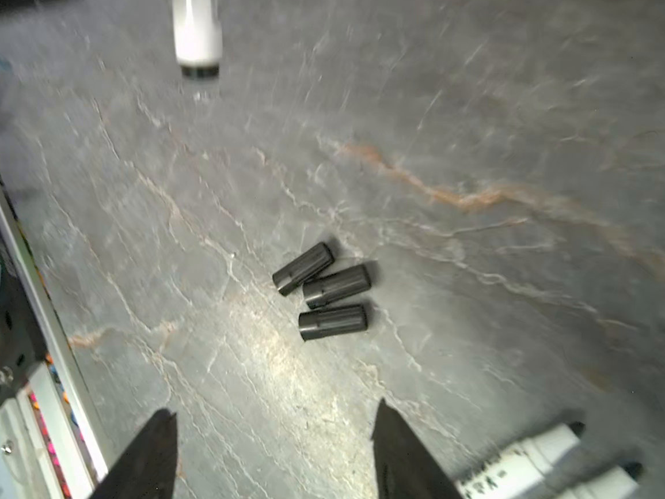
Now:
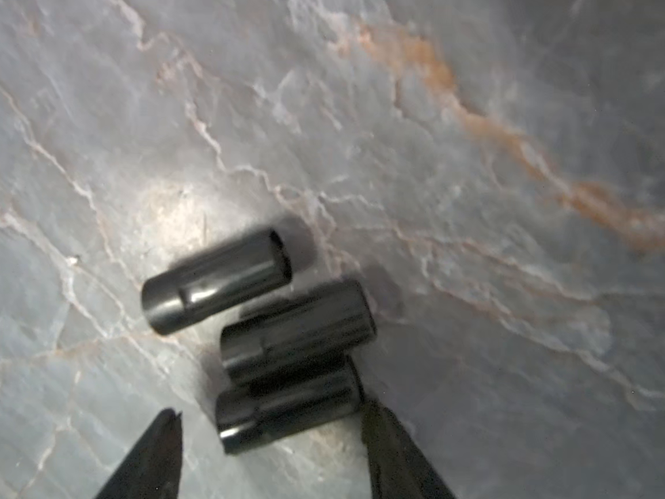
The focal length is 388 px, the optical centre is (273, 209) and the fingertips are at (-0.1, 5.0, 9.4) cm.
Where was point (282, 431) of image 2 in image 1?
[330, 333]
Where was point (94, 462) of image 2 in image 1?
[235, 362]
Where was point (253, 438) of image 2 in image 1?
[316, 334]
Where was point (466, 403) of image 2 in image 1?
[409, 295]
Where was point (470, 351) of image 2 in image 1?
[406, 269]
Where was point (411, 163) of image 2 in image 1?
[369, 191]
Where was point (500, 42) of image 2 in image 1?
[395, 142]
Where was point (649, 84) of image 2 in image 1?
[451, 148]
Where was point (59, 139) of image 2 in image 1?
[230, 204]
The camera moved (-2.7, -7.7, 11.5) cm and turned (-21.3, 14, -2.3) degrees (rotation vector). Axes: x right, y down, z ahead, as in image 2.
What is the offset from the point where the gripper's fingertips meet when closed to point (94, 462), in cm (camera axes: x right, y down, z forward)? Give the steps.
Match in image 1: (235, 362)
Lens distortion: small
With the camera's turn undone = (235, 362) rotated by (21.3, -14, 2.3) degrees = (137, 210)
Disparity in y = 210 - 462 = -252 px
Pixels from centre = 210 - 209 = 1 px
Depth = (focal length * move down - pixels from centre * move ahead) / disparity = (388 * (-7.7) - 1 * 11.5) / (-252) = (-2987.6 - 11.5) / (-252) = -2999.1 / (-252) = 11.9 cm
Right of the camera ~ -5.5 cm
Down from the camera ~ 7.3 cm
From the fingertips = (right, down, depth) - fingertips = (-5.5, 7.3, 11.9) - (-0.1, 5.0, 9.4) = (-5.4, 2.3, 2.5) cm
Between the fingers? no
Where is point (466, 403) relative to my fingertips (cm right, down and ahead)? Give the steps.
Match in image 1: (409, 295)
Lens distortion: small
With the camera's turn undone = (409, 295) rotated by (21.3, -14, 2.3) degrees = (307, 151)
Disparity in y = 151 - 403 = -252 px
Pixels from centre = 151 - 209 = -58 px
Depth = (focal length * move down - pixels from centre * move ahead) / disparity = (388 * (-7.7) - (-58) * 11.5) / (-252) = (-2987.6 - (-667)) / (-252) = -2320.6 / (-252) = 9.2 cm
Right of the camera ~ 4.6 cm
Down from the camera ~ 4.3 cm
From the fingertips = (right, down, depth) - fingertips = (4.6, 4.3, 9.2) - (-0.1, 5.0, 9.4) = (4.7, -0.7, -0.2) cm
Between the fingers? maybe
